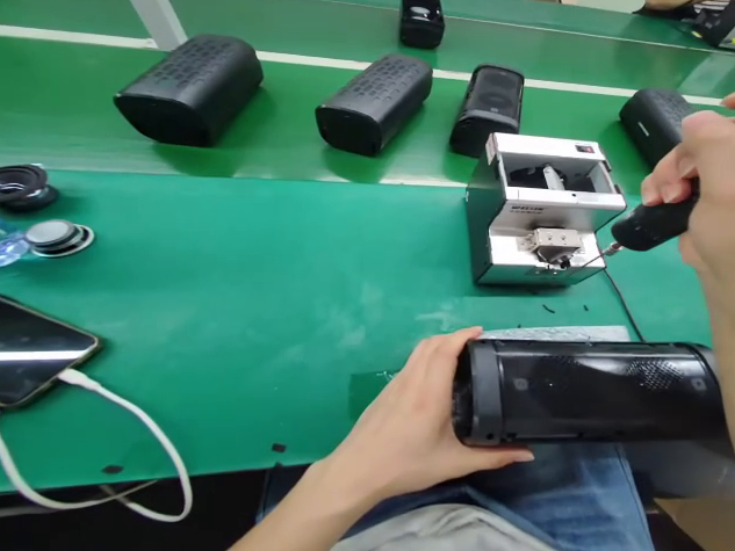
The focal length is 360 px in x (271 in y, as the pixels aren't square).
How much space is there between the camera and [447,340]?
31.9 centimetres

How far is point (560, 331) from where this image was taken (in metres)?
0.383

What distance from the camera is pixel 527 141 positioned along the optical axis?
34.0cm

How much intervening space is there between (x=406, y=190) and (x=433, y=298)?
20.7 cm

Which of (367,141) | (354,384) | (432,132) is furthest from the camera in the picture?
(432,132)

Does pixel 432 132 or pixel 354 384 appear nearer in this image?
pixel 354 384

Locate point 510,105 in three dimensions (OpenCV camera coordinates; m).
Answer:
(0.214, -0.344, 0.477)

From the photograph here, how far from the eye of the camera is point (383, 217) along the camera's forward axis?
0.472m

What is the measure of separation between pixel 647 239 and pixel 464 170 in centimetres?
38.9

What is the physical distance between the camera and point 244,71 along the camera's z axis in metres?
0.546

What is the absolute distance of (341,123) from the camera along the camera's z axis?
1.566 feet

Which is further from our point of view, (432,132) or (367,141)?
(432,132)

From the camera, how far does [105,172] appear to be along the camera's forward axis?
526mm

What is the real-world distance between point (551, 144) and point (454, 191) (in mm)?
173

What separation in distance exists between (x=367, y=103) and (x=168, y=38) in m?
0.473

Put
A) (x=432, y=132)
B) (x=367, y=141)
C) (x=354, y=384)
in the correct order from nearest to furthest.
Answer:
(x=354, y=384) < (x=367, y=141) < (x=432, y=132)

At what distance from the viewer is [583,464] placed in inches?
16.57

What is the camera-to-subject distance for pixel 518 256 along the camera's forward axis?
35.3 cm

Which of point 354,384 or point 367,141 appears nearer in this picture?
point 354,384

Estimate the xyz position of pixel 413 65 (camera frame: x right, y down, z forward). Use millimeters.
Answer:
(65, -429, 498)

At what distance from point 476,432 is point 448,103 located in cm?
69.0

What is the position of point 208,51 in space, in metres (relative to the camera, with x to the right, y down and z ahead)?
(-0.222, -0.420, 0.512)

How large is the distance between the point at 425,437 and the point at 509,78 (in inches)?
25.68
